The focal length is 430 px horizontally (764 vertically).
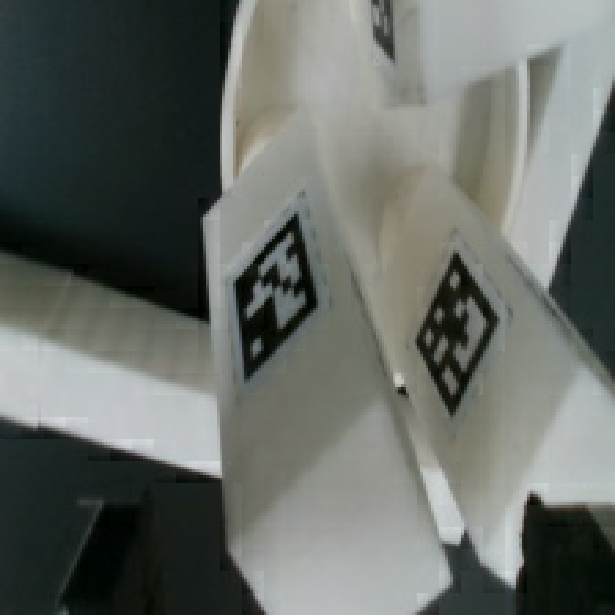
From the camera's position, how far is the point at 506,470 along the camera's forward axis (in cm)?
10.5

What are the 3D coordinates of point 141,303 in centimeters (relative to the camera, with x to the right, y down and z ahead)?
(-6.8, 0.0, 17.2)

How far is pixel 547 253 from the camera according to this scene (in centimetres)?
15.6

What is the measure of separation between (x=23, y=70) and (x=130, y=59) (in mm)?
36

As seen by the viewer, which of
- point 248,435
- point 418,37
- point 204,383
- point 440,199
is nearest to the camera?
point 418,37

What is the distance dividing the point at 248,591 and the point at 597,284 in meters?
0.187

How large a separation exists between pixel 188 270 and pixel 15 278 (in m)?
0.060

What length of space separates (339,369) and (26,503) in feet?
0.587

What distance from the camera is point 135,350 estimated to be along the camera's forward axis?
6.19 inches

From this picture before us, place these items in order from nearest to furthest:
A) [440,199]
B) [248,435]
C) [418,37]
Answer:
[418,37]
[248,435]
[440,199]

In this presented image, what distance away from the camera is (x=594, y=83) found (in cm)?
14.1

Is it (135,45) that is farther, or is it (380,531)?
(135,45)

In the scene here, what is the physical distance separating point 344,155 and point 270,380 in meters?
0.080

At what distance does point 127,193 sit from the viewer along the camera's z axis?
0.540 feet

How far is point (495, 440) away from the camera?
0.358 feet

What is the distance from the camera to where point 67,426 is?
0.153 metres

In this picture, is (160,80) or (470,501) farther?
(160,80)

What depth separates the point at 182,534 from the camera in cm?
21.1

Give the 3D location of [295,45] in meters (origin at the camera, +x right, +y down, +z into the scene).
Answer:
(-0.006, -0.050, 0.150)

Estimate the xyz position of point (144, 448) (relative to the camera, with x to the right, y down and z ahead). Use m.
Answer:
(-0.062, 0.030, 0.160)

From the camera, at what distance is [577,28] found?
7.6 cm

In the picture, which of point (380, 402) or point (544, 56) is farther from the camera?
point (544, 56)

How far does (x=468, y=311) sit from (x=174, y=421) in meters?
0.104
